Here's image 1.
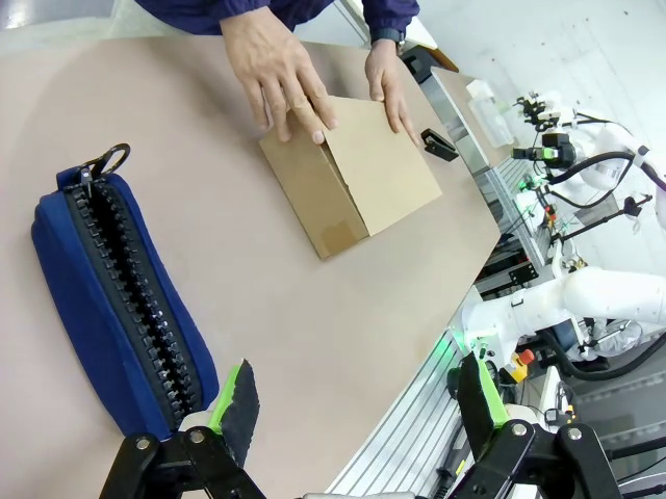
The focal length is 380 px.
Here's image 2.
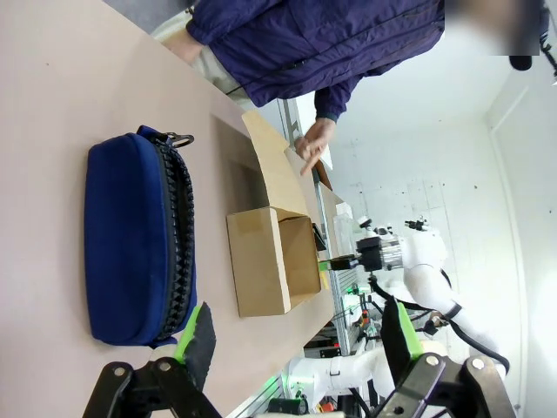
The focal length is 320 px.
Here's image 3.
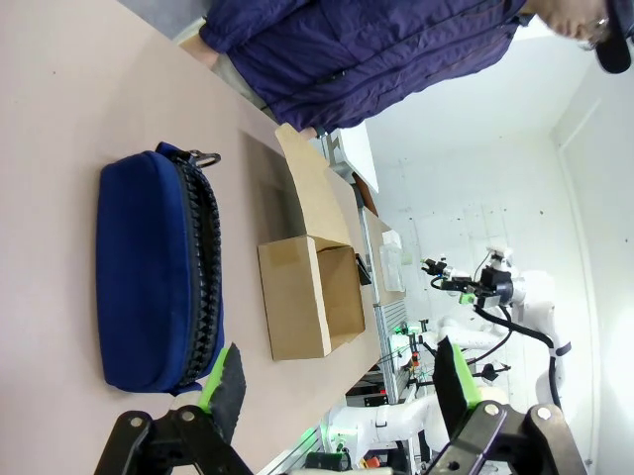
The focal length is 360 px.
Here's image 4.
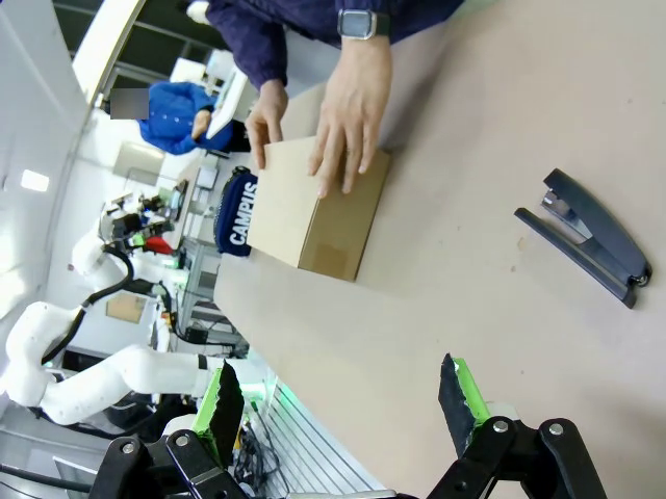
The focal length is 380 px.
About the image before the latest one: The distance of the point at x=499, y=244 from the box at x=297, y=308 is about 3.24 m.
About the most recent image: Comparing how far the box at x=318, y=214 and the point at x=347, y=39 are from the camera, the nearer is the point at x=347, y=39.
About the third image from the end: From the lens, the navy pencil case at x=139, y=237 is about 0.26 m away.
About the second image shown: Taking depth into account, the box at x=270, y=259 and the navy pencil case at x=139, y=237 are 0.29 m apart.
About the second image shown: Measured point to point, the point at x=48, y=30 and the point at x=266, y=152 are 0.44 m apart.
